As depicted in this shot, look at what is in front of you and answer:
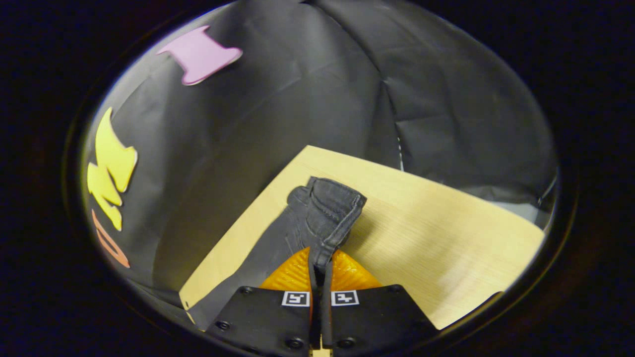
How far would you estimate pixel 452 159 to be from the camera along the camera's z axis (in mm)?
497

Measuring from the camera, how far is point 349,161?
0.945 ft

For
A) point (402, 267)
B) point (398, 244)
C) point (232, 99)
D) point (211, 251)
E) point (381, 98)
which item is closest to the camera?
point (402, 267)

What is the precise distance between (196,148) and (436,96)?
0.717 meters

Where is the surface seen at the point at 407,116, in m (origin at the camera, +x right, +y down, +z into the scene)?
(0.335, -0.286, 0.481)

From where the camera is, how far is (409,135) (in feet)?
1.788

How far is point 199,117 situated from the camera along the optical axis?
0.237 metres

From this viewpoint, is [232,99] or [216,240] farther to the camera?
[216,240]

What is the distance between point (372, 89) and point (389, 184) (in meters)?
0.387

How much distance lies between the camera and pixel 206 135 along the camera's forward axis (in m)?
0.269

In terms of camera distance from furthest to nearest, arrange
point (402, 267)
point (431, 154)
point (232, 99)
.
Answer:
point (431, 154) → point (232, 99) → point (402, 267)

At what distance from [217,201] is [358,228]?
36.5 centimetres

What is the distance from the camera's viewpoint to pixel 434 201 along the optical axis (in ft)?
0.476

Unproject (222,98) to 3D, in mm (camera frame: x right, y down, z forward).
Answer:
(-210, -210, 251)

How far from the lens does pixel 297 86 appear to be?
13.28 inches

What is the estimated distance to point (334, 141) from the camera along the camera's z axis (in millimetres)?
461

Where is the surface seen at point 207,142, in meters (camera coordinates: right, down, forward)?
(-0.249, -0.103, 0.277)

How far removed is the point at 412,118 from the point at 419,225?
1.745 ft

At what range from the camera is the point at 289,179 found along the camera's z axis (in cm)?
36.7

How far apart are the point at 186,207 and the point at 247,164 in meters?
0.216

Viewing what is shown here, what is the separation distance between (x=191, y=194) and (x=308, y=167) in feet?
1.004

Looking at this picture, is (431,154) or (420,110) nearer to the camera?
(420,110)

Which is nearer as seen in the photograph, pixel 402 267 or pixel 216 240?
pixel 402 267
